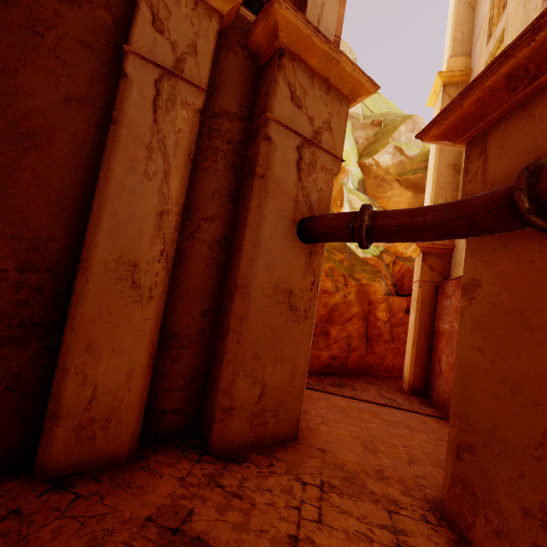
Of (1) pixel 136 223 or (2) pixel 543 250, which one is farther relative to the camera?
(1) pixel 136 223

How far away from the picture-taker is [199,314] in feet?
15.8

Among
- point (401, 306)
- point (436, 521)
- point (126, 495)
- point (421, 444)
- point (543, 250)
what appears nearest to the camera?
point (543, 250)

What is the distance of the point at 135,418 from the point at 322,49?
7.02 meters

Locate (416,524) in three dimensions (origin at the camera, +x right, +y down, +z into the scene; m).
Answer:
(1.88, 3.30, 3.59)

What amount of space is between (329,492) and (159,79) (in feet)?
21.5

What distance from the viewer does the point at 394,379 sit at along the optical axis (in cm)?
1172

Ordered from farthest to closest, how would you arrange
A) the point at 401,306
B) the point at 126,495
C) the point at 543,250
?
the point at 401,306
the point at 126,495
the point at 543,250

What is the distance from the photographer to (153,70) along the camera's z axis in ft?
13.2

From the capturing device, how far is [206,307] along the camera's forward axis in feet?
16.0

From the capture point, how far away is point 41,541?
2617 mm

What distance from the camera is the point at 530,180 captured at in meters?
2.58

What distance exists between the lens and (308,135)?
5.34m

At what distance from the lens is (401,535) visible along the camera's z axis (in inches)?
133

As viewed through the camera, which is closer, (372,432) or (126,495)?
(126,495)

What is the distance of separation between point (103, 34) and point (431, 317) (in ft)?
37.1

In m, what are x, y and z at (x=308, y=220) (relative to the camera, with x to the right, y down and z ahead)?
(0.64, -0.95, 4.97)

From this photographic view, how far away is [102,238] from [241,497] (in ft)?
12.8

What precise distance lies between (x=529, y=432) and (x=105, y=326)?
5.12 m

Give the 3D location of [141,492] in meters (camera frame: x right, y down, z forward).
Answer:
(-1.64, 2.73, 3.40)

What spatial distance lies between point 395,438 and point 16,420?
22.2 feet

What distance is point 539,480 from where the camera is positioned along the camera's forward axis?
2684 mm

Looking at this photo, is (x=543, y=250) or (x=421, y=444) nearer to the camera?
(x=543, y=250)
